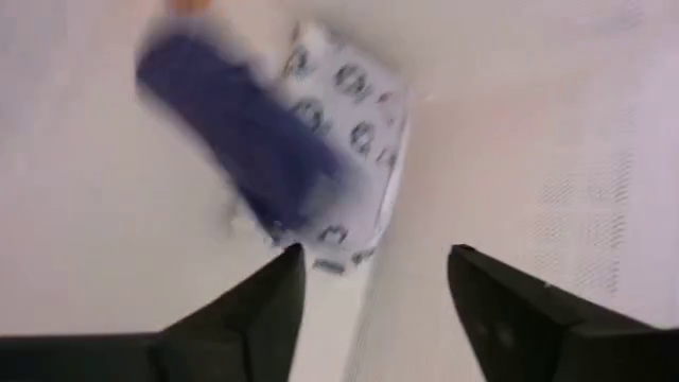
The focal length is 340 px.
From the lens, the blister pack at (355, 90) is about 27.6 centimetres away.
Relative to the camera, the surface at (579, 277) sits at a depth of 21.0 centimetres.
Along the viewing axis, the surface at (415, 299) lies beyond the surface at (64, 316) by 9.3 centimetres.
